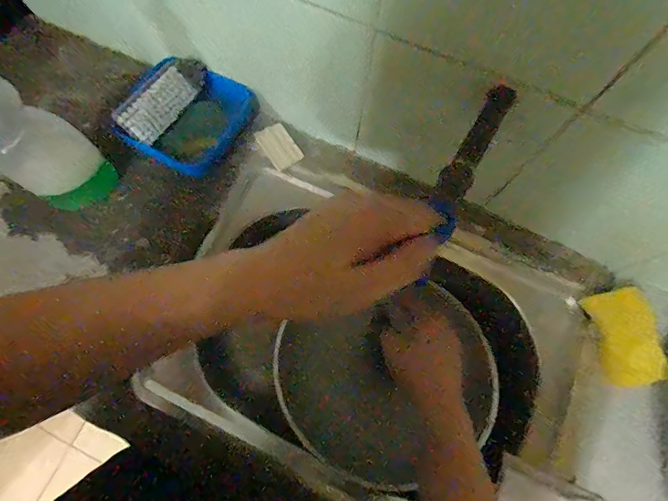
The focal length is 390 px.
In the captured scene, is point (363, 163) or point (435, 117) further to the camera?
point (363, 163)

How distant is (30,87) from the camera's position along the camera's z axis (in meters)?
0.543

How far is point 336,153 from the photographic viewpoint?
1.886ft

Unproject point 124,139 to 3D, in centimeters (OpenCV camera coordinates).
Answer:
(-27.8, -14.8, 50.3)

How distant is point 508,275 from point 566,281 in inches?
2.80

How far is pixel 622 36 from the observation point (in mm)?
517

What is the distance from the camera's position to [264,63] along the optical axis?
0.536 meters

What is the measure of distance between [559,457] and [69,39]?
2.758 ft

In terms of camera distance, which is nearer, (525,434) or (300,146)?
(525,434)

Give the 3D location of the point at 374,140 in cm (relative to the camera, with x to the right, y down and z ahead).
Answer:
(5.5, -15.3, 54.6)

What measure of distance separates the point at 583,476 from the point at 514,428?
8.0 centimetres

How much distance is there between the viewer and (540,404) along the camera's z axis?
512 millimetres

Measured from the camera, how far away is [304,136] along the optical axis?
0.582m

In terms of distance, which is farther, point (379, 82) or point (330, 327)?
point (330, 327)

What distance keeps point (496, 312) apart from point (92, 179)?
58.4 cm

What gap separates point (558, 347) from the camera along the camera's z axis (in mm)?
529

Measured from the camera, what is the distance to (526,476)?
1.583 feet

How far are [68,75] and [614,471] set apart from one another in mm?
903

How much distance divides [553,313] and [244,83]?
0.532 meters

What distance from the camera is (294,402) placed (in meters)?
0.521

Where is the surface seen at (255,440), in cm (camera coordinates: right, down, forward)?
(-10.1, 24.2, 50.1)
